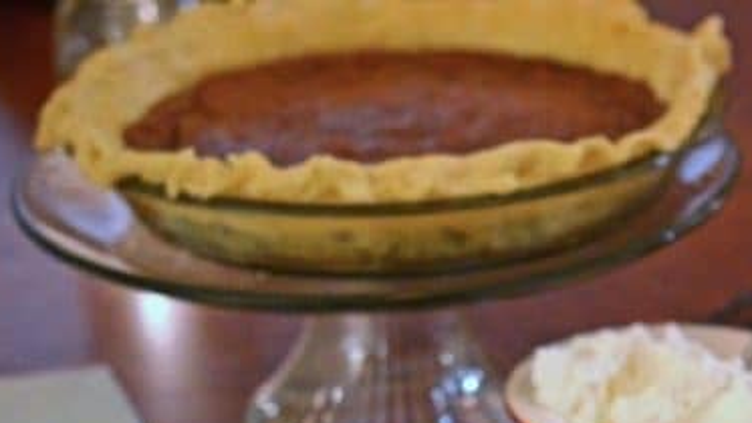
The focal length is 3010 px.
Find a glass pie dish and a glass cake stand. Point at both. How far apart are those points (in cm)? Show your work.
Glass pie dish: pixel (414, 220), depth ~ 100.5 cm
Glass cake stand: pixel (376, 293), depth ~ 100.6 cm
Difference in the image plane ~ 2.7 cm
Depth difference = 100.6 - 100.5 = 0.1 cm
Total distance = sqrt(difference in the image plane**2 + depth difference**2) = sqrt(2.7**2 + 0.1**2) = 2.7 cm
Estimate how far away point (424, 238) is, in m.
1.013
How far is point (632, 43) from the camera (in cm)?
117.0
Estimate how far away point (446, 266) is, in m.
1.017
